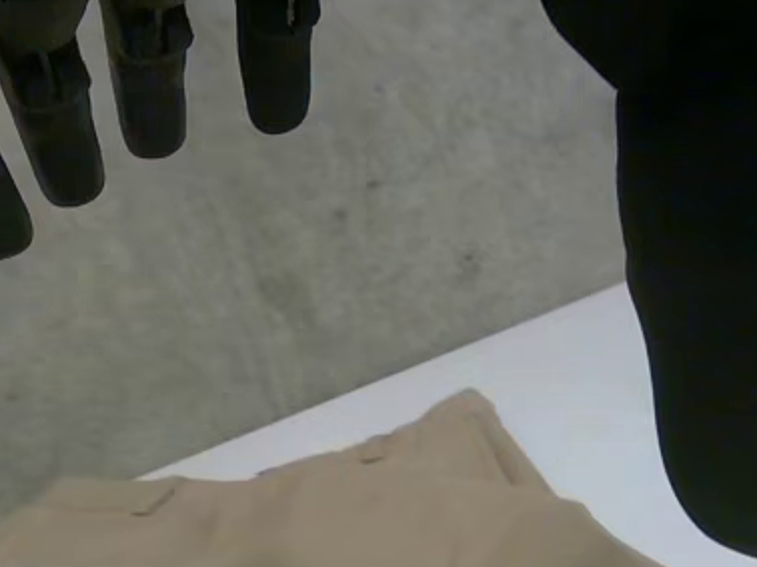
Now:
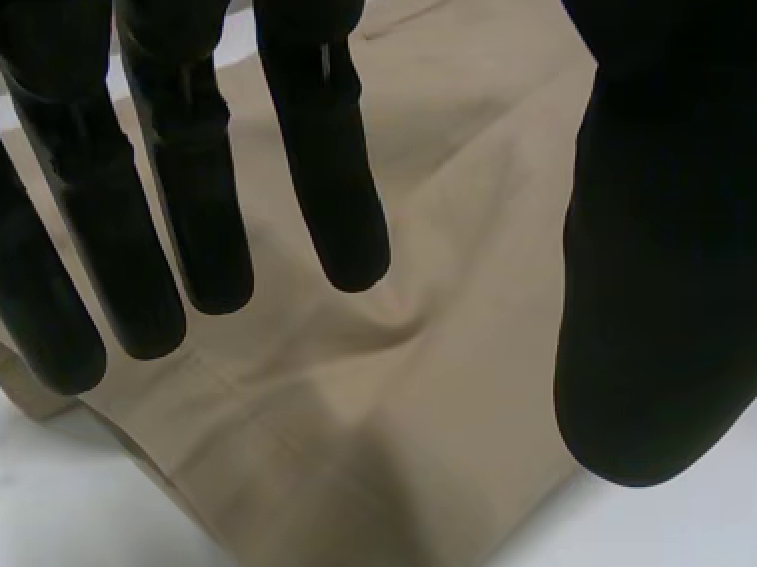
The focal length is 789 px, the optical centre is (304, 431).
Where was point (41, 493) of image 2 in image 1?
out of view
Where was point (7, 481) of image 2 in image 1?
out of view
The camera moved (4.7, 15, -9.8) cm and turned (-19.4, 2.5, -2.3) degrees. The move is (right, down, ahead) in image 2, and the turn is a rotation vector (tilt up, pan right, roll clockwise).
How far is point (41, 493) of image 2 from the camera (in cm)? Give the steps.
Same point in image 1: out of view, so can't triangulate
Estimated depth ≈ 25.1 cm
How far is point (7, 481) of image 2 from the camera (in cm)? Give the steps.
Same point in image 1: out of view, so can't triangulate
Estimated depth ≈ 26.2 cm
